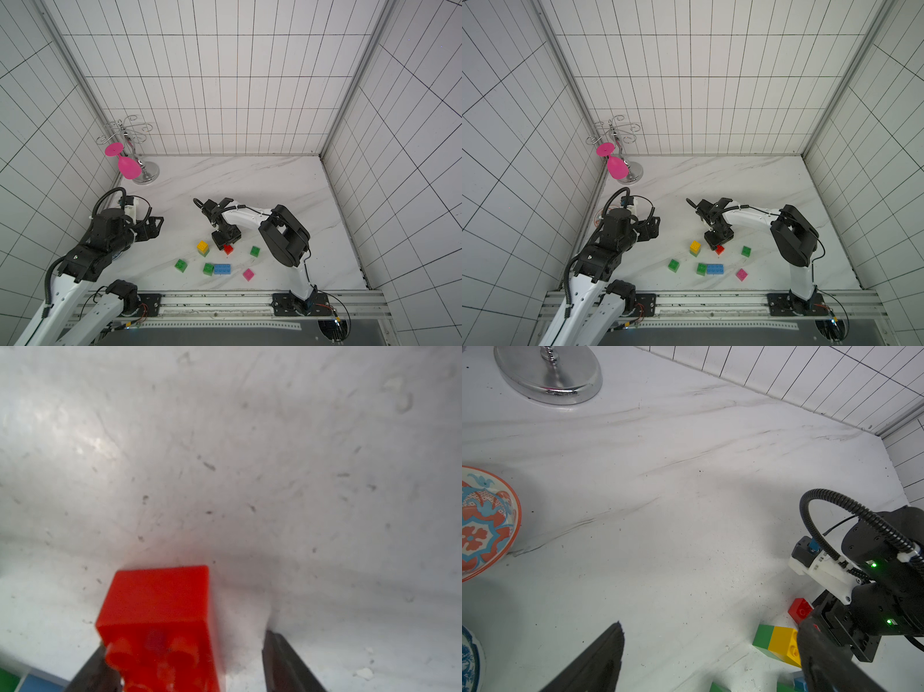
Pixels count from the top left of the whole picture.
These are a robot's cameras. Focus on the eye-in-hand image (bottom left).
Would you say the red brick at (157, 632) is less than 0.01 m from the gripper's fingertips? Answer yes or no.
no
